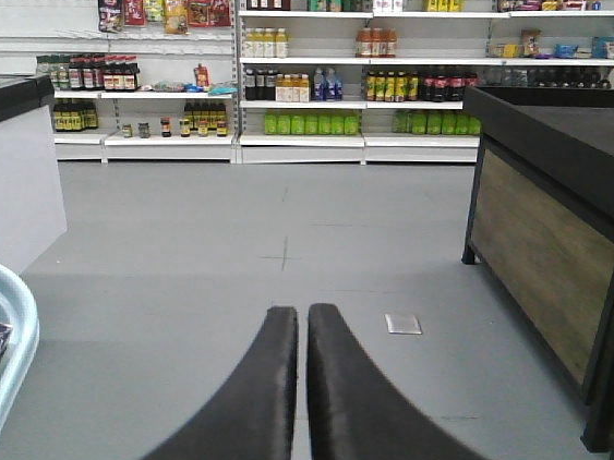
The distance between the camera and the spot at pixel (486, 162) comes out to 6.9 feet.
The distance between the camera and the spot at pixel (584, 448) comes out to 4.6 feet.
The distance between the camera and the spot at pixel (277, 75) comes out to 12.4 feet.
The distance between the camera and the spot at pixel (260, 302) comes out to 6.7 feet.
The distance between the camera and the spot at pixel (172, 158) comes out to 12.6 feet.
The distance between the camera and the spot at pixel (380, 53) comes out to 12.4 feet.
